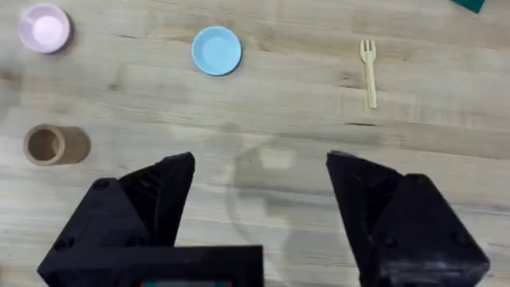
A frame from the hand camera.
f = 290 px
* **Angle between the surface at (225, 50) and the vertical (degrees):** 84
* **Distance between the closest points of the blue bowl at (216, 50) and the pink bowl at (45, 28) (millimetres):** 190
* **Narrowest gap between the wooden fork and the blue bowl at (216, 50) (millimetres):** 196
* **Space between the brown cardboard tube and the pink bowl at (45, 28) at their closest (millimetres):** 121
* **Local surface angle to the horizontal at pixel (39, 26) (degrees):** 1
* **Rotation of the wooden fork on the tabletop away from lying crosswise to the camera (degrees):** 89
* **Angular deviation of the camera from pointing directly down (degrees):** 2
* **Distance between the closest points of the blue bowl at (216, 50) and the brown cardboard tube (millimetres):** 201
